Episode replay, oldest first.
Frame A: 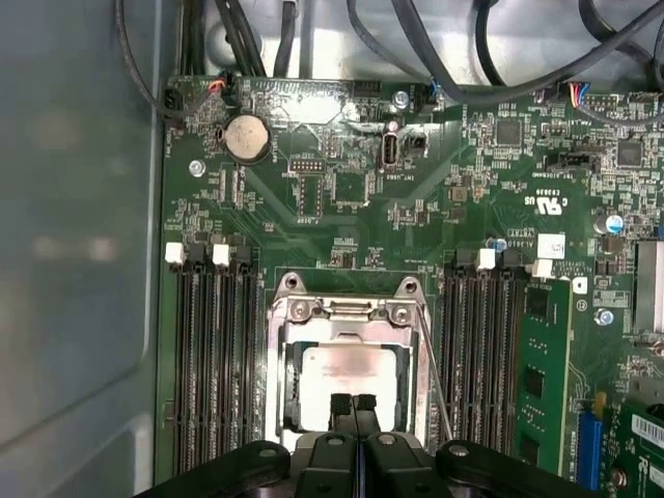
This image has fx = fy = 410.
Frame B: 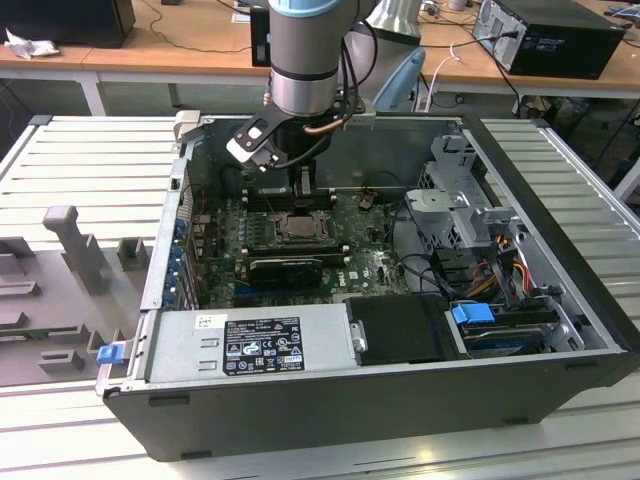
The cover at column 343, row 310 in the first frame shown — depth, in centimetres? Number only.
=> 18.8
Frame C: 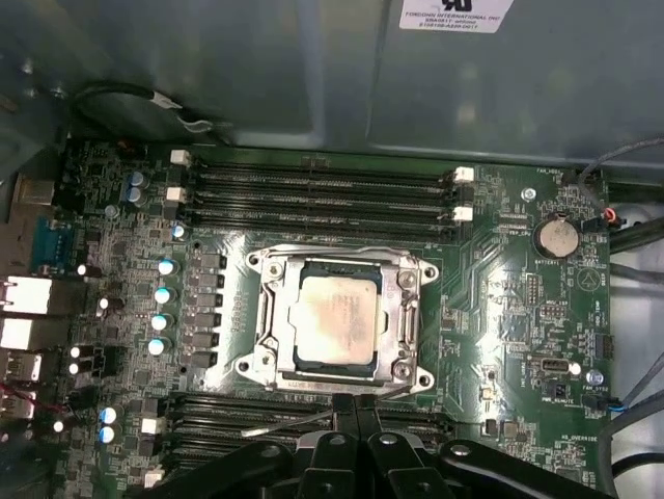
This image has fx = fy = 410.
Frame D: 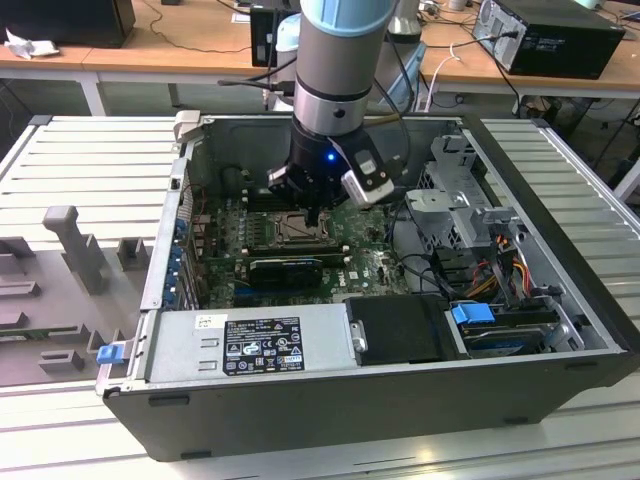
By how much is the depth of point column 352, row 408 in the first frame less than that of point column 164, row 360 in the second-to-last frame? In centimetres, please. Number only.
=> 6.8
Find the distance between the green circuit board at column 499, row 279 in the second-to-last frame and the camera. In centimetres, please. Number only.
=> 21.8
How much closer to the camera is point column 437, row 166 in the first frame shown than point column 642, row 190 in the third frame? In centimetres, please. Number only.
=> 4.3
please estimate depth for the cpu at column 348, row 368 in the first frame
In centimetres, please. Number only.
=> 18.6
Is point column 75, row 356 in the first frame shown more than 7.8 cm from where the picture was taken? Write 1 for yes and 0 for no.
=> 1
